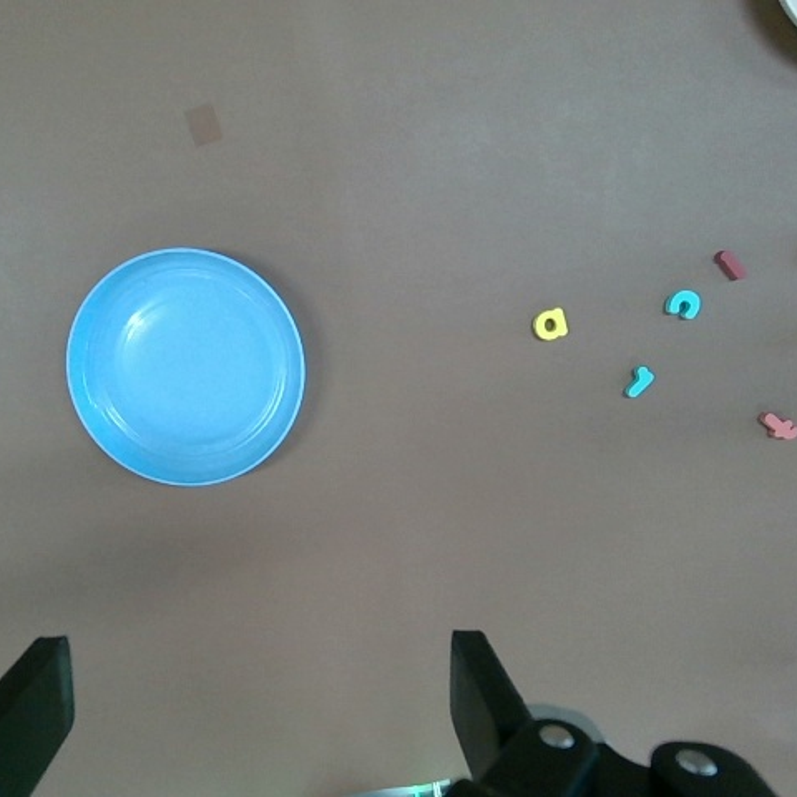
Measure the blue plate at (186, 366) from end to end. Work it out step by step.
Real span ~ 19.8 cm
Edges: (100, 281), (271, 452)
Span in pixels = sqrt((271 - 100)**2 + (452 - 281)**2) = 242 px
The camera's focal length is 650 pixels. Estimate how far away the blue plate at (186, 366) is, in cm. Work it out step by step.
Distance = focal length * real span / span in pixels = 650 * 19.8 / 242 = 53.2 cm
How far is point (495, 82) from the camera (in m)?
0.506
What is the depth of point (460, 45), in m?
0.501
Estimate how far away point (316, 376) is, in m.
0.553
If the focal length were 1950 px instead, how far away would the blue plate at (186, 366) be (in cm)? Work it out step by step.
Distance = focal length * real span / span in pixels = 1950 * 19.8 / 242 = 159.5 cm
